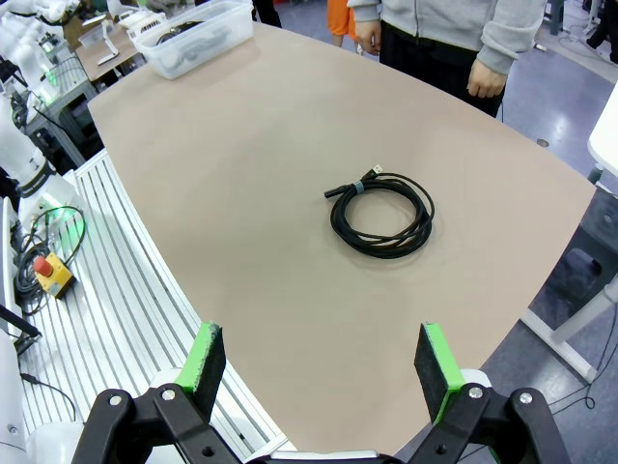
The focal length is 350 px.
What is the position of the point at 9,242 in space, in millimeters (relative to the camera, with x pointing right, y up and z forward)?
(-890, -8, 751)

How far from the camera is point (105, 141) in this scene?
0.73 meters

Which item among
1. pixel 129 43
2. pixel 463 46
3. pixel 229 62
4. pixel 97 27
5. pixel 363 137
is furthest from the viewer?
pixel 97 27

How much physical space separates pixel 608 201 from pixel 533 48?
2278 mm

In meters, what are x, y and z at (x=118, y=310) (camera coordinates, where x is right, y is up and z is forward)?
(-0.397, -0.147, 0.634)

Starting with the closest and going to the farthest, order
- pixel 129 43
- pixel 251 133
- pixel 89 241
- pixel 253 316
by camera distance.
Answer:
pixel 253 316
pixel 251 133
pixel 89 241
pixel 129 43

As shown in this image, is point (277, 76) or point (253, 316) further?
point (277, 76)

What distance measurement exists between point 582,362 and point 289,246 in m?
1.28

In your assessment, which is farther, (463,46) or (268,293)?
(463,46)

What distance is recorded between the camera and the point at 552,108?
6.073 ft

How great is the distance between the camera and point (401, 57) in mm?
871

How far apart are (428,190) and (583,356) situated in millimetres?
1177

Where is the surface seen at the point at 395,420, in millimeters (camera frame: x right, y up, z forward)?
(90, -193, 330)

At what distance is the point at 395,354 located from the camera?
372 mm

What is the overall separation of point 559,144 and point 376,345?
2.04m

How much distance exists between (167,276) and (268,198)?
29.6cm

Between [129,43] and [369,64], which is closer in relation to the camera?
[369,64]

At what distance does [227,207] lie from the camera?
53.3 cm

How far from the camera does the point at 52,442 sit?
254 millimetres

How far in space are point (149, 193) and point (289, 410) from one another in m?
0.45

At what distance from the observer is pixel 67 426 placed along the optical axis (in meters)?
0.29

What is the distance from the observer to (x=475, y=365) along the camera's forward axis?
34.7 centimetres

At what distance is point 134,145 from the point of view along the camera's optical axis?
2.257ft
